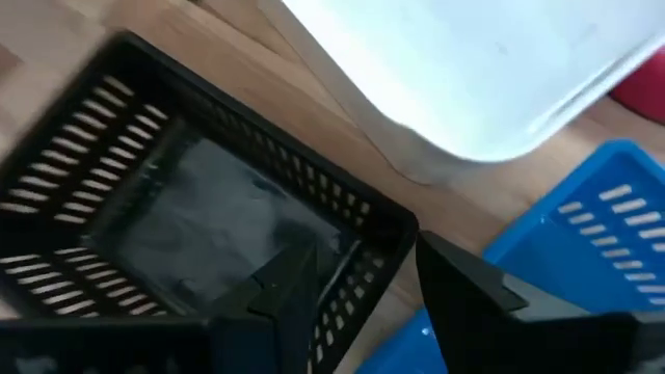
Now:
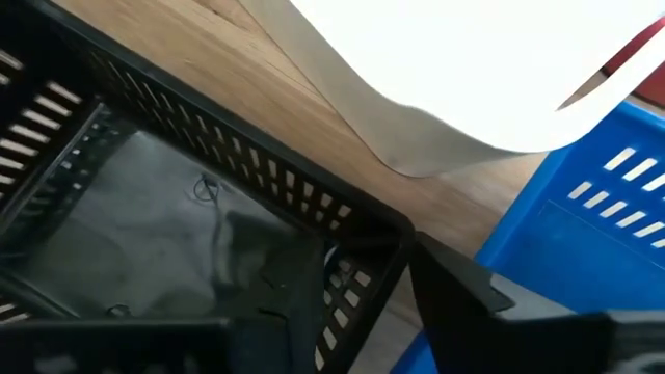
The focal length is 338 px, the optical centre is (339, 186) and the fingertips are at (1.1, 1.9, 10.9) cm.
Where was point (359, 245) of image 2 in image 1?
[377, 236]
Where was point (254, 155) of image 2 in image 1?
[296, 161]
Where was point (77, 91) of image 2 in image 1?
[165, 111]
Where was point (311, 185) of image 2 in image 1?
[339, 186]
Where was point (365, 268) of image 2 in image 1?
[380, 254]
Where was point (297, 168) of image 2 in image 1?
[327, 172]
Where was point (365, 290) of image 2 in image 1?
[379, 271]
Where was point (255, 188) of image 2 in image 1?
[296, 189]
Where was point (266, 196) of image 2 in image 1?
[305, 196]
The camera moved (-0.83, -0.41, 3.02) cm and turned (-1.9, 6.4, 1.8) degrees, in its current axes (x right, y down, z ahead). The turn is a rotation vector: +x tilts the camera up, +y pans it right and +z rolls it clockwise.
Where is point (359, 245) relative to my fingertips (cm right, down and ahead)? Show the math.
Match in image 1: (377, 236)
Lens distortion: small
With the camera's turn undone = (377, 236) rotated by (1.9, -6.4, -1.8) degrees = (340, 224)
Disparity in y = 224 − 245 = -21 px
Pixels from centre = 224 − 186 = 38 px
Depth = (focal length × move down − pixels from centre × move ahead) ÷ disparity = (338 × (-0.41) − 38 × 3.02) ÷ (-21) = (-138.58 − 114.76) ÷ (-21) = -253.34 ÷ (-21) = 12.1 cm
Right of the camera = (x − centre x) × depth ÷ focal length = (359 − 339) × 12.1 ÷ 338 = 0.7 cm
Down from the camera = (y − centre y) × depth ÷ focal length = (245 − 186) × 12.1 ÷ 338 = 2.1 cm
From the fingertips = (right, down, depth) − fingertips = (0.7, 2.1, 12.1) − (1.1, 1.9, 10.9) = (-0.4, 0.2, 1.2) cm
Between the fingers? maybe
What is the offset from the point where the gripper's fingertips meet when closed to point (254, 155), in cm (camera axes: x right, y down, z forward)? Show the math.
Match in image 1: (296, 161)
Lens distortion: small
With the camera's turn undone = (296, 161) rotated by (1.9, -6.4, -1.8) degrees = (256, 151)
Disparity in y = 151 − 155 = -4 px, too small to triangulate
Depth ≈ 11.4 cm
Right of the camera = (x − centre x) × depth ÷ focal length = (254 − 339) × 11.4 ÷ 338 = -2.9 cm
Down from the camera = (y − centre y) × depth ÷ focal length = (155 − 186) × 11.4 ÷ 338 = -1.0 cm
From the fingertips = (right, down, depth) − fingertips = (-2.9, -1.0, 11.4) − (1.1, 1.9, 10.9) = (-4.0, -2.9, 0.5) cm
Between the fingers? no
